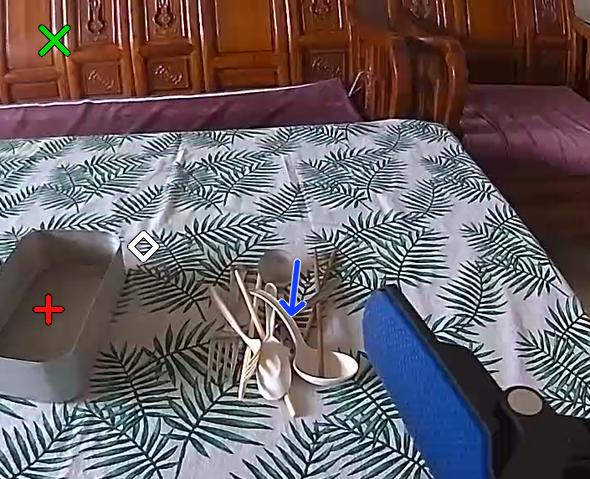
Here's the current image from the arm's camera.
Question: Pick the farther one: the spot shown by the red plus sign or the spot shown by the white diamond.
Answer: The spot shown by the white diamond

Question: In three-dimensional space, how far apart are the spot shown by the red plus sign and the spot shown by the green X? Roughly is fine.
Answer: Around 127 centimeters

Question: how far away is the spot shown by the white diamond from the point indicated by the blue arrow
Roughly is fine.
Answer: Around 22 centimeters

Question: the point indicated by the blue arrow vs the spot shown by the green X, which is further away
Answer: The spot shown by the green X

